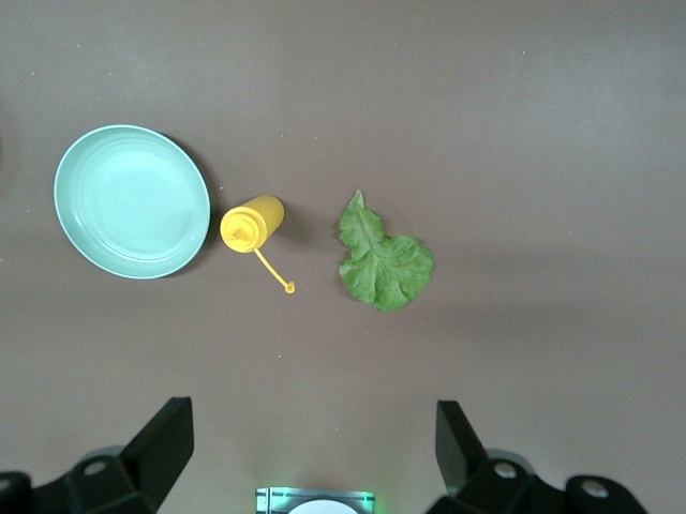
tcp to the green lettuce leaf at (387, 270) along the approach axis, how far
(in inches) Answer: 16.0
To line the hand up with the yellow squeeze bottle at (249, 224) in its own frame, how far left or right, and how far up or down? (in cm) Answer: left: 8.1, up: 6.5
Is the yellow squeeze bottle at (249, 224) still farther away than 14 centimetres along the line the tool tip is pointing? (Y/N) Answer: Y
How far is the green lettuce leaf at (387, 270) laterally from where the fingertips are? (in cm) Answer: right: 7.2
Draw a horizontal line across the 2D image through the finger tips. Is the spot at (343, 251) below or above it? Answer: above
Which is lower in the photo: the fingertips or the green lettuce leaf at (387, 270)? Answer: the fingertips
